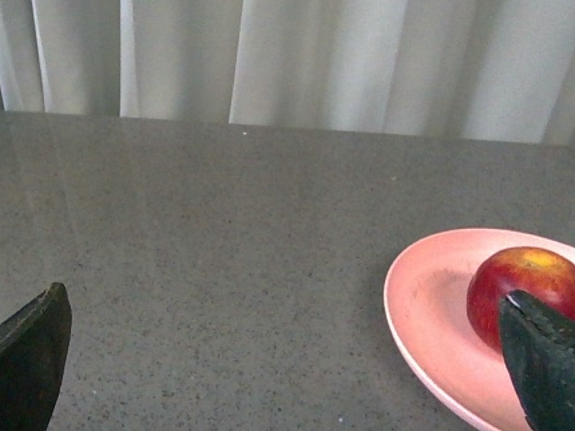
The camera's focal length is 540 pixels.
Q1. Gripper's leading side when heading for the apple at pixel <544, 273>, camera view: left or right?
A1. right

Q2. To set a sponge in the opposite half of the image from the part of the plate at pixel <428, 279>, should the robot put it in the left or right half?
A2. left

